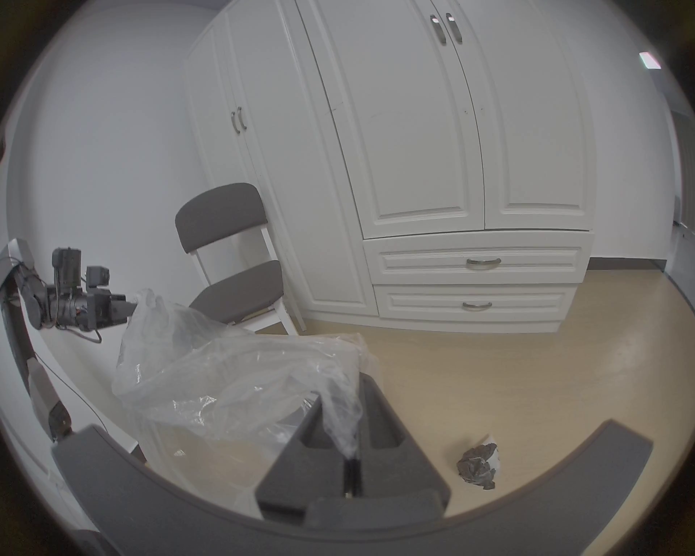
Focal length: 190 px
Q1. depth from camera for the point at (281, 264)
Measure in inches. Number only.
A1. 35.5

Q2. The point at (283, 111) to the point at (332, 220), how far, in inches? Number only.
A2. 17.3

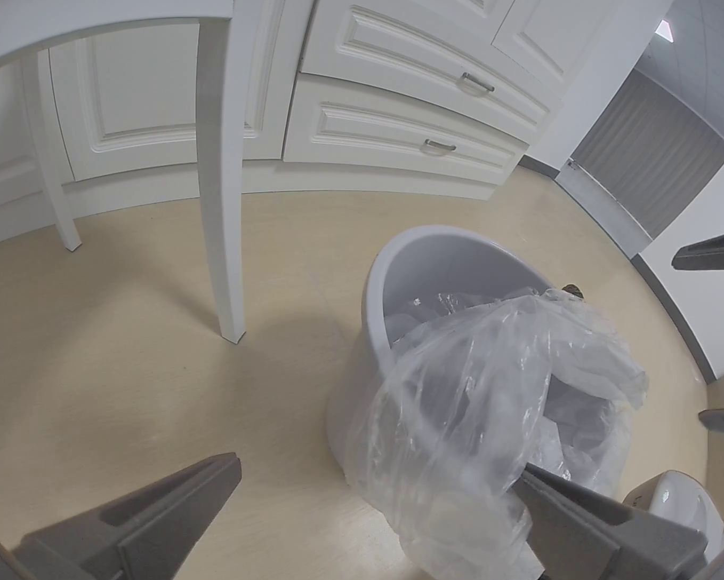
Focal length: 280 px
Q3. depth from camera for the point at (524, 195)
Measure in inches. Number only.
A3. 51.1

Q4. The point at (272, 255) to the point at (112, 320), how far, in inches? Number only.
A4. 10.9

